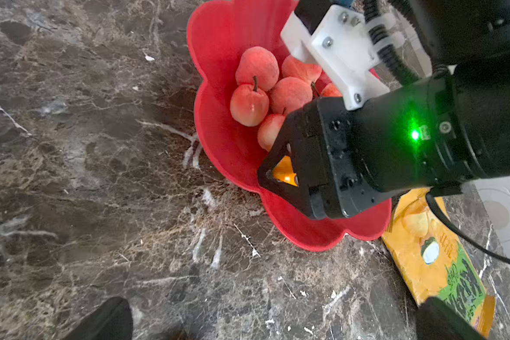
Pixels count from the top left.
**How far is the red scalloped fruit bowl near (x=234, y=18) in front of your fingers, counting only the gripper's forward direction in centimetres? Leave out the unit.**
22.8

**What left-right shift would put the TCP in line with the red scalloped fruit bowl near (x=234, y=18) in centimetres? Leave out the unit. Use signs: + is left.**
3.5

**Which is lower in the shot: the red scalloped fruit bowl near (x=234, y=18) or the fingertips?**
the fingertips

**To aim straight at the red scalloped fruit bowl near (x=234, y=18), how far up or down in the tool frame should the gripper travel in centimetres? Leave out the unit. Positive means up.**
6.6

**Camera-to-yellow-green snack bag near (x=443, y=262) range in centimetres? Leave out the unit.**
36.7

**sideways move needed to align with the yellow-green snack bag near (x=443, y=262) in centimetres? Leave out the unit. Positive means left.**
-21.4

